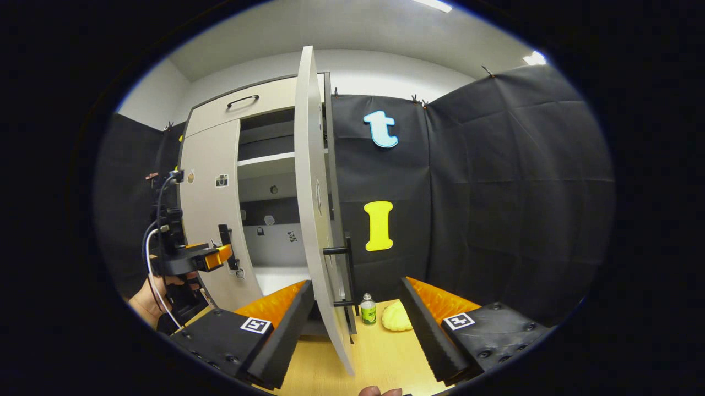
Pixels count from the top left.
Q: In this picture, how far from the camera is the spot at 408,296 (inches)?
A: 4.3
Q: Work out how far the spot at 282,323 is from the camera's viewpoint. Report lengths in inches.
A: 2.6
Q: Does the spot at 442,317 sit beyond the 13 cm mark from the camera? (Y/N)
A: N.
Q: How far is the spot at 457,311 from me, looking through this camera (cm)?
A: 6.7
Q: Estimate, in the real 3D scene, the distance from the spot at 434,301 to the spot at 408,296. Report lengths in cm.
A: 2.6
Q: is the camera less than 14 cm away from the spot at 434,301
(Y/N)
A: Y.
